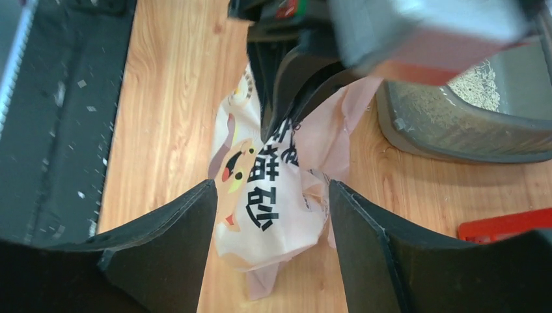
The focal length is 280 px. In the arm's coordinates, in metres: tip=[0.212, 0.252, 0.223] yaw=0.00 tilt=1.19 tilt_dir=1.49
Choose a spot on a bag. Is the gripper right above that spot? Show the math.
Bag: pixel (271, 176)
Where the gripper would land: (254, 197)
Offset right in the picture ≈ 0.011 m
Offset up in the picture ≈ 0.014 m
Picture right, in the arm's axes = (cos(yaw), sin(yaw)) = (cos(0.00), sin(0.00)) = (1.000, 0.000)
Picture up, in the arm's axes = (-sin(yaw), cos(yaw)) = (0.000, 1.000)
Move = offset right × picture right + offset up × picture up = 0.011 × (1.000, 0.000) + 0.014 × (0.000, 1.000) = (0.011, 0.014) m
New position = tip + move = (0.212, 0.252) + (0.011, 0.014) = (0.223, 0.266) m
Distance to move = √(0.011² + 0.014²) = 0.018 m
Lined up (within 0.02 m)? 0.018 < 0.02, so yes
